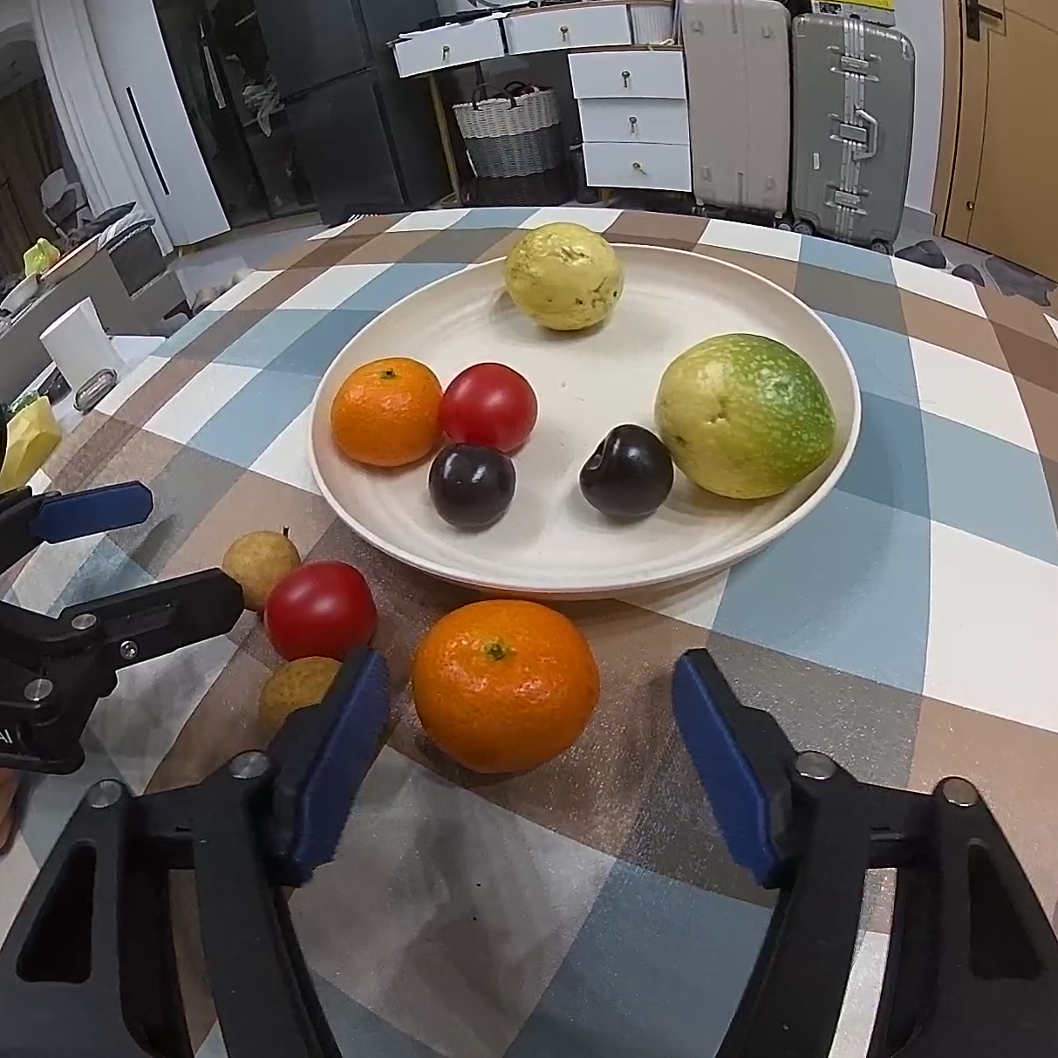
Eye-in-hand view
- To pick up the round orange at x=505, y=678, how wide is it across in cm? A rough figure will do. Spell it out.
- Four centimetres.
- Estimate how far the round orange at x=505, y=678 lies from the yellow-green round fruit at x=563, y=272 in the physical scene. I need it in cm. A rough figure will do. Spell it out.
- Seventeen centimetres.
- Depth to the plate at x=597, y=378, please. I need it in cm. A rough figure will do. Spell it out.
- Twenty-two centimetres.
